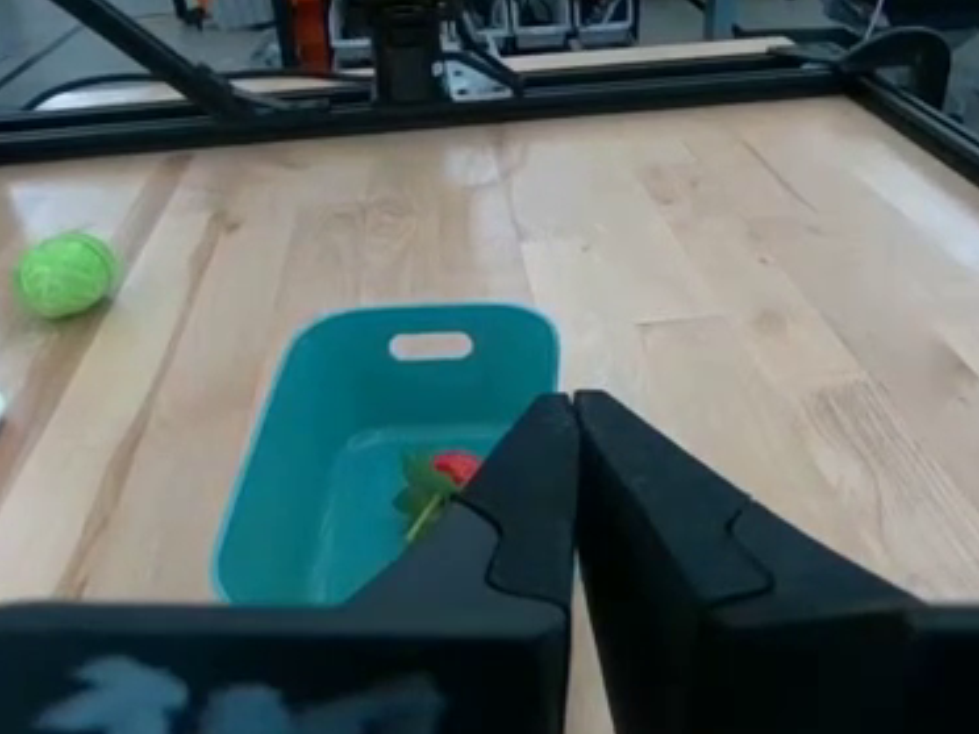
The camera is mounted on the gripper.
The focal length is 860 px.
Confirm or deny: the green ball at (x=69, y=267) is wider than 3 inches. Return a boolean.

False

